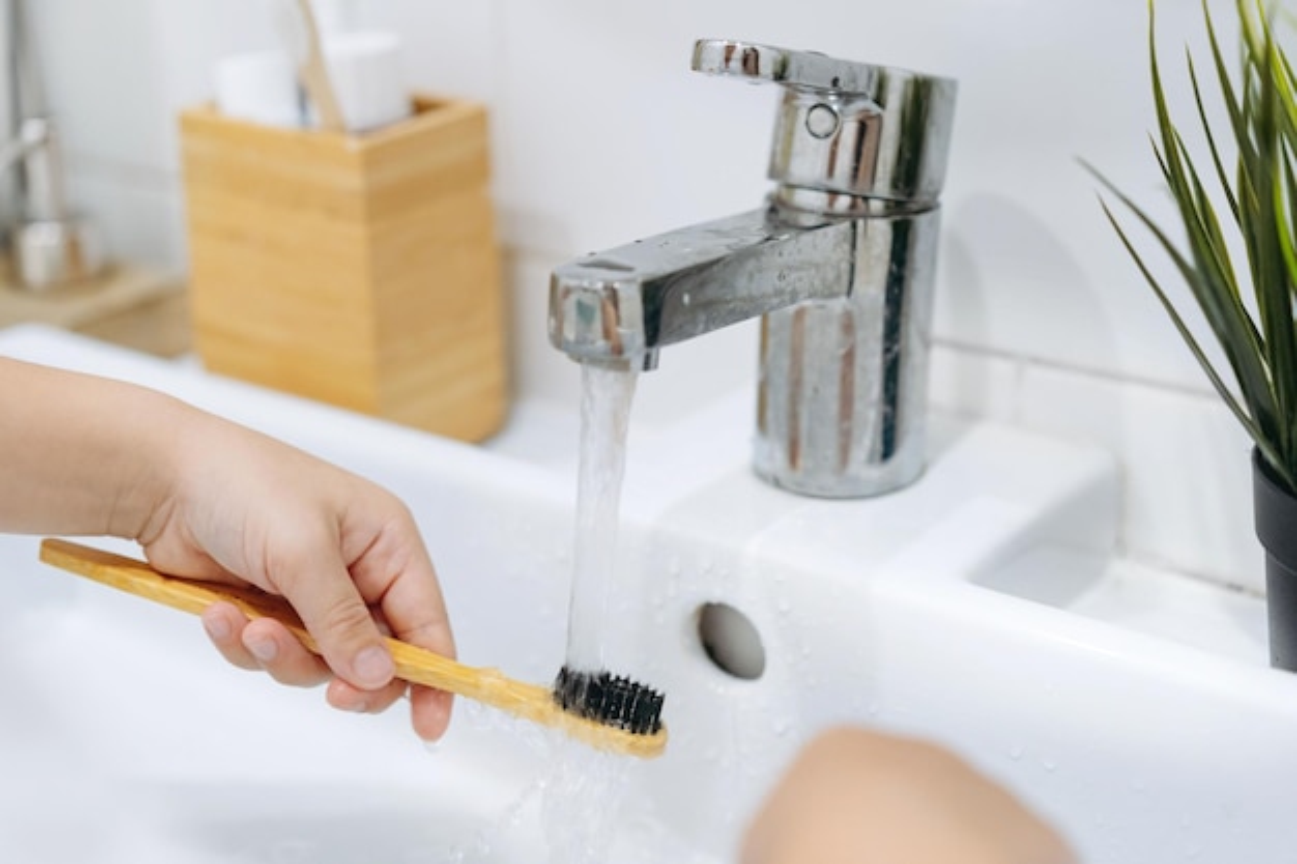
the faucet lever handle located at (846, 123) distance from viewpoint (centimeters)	72.6
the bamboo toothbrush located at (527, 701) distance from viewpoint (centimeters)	68.4
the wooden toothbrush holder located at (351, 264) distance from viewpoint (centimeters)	85.8
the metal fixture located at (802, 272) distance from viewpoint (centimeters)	72.6
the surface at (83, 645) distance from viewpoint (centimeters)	86.0
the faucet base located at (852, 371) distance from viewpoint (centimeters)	75.8
